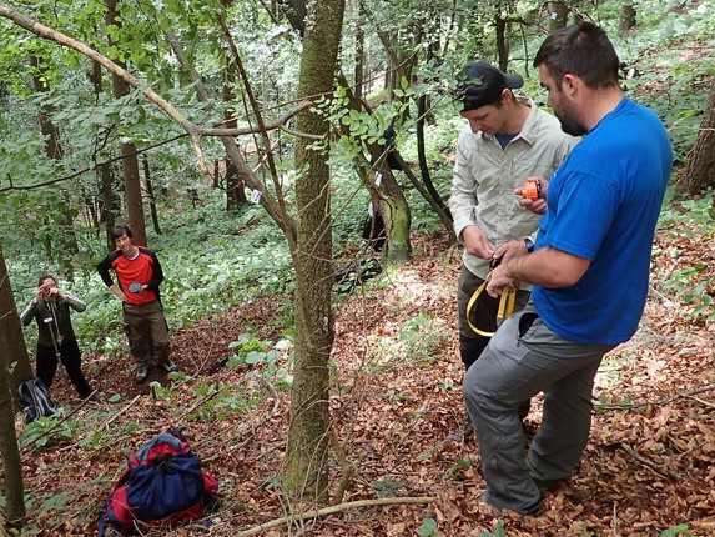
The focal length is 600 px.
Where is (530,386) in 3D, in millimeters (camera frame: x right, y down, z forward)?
(693, 484, 2593)

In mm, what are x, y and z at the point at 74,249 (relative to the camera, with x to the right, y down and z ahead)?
(-3147, -216, 6242)

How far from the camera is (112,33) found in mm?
3392

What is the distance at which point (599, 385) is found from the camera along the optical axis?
4338 millimetres

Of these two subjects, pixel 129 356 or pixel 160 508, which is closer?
pixel 160 508

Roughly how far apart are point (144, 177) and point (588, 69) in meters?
17.3

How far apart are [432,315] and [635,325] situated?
13.5 feet

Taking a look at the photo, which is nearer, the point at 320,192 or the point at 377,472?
the point at 320,192

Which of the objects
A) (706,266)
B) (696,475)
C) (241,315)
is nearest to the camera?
(696,475)

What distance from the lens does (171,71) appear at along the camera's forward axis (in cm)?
372

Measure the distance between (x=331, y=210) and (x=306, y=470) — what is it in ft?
4.32

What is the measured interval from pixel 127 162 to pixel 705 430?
8739 mm

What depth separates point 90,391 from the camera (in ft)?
23.7

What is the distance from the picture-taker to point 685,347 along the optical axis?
468 centimetres

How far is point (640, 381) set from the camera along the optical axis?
428 cm

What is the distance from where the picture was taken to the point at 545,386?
2.64 meters

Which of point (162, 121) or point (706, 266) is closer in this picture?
point (162, 121)

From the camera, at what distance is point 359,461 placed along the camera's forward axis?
3680 mm

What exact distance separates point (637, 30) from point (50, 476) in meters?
18.6

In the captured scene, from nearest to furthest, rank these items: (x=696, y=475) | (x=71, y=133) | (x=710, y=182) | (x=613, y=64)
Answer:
(x=613, y=64)
(x=696, y=475)
(x=71, y=133)
(x=710, y=182)

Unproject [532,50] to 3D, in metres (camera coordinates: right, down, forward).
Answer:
(3.91, -5.00, 14.51)

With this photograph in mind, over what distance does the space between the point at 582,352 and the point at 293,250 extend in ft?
4.07

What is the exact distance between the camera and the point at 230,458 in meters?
4.23
